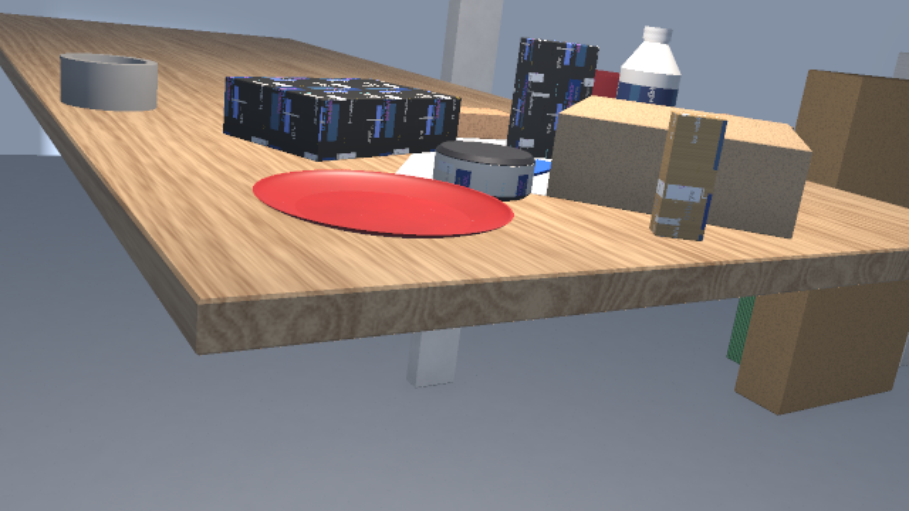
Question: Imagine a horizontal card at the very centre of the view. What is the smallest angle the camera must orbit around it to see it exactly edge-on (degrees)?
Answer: 16

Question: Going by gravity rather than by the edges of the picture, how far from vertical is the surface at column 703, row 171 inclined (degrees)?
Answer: 0

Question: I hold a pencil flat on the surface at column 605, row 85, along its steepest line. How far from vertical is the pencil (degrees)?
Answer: 0

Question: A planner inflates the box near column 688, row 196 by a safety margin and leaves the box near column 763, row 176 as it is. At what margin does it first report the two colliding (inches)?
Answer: 1.7

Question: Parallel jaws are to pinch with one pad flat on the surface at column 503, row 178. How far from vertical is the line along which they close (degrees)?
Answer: 90

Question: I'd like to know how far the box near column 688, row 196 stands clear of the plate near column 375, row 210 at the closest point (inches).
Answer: 4.5

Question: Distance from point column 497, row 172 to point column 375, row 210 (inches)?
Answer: 4.9

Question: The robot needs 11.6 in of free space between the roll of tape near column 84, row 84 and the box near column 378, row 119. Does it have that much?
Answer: No

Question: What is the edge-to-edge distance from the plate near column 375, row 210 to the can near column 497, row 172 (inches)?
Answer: 0.6

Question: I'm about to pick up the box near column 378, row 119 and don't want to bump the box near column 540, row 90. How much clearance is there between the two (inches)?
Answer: 2.5

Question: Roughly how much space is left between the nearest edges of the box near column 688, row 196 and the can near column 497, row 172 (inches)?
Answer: 4.2

